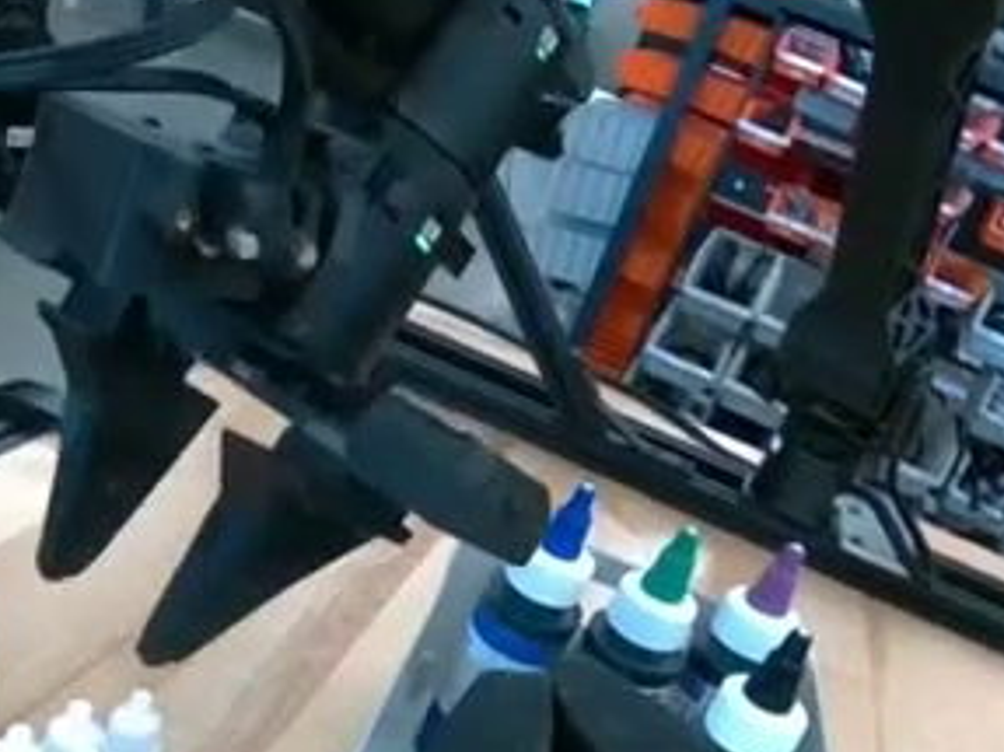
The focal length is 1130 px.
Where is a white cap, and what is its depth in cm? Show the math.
Pixel: (732, 708)
Opposite edges: (711, 701), (797, 747)
Size in the image = √((797 - 711)² + (747 - 701)²) = 98 px
Actual size ≈ 2.9 cm
Depth = focal length · actual size / size in the image = 1130 · 2.9 / 98 = 33.4 cm
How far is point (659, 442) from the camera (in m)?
0.748
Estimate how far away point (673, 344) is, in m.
2.374
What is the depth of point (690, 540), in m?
0.370
